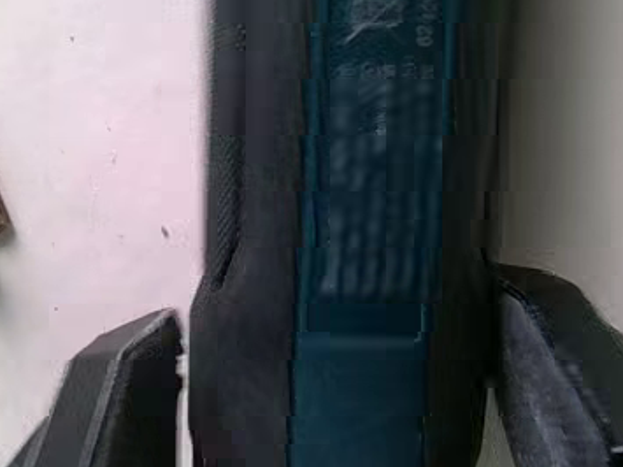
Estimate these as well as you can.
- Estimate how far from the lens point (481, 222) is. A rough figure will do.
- 8 cm
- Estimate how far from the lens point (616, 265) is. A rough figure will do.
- 10 cm
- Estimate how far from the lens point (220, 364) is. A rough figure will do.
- 8 cm
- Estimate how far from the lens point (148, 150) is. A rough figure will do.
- 11 cm
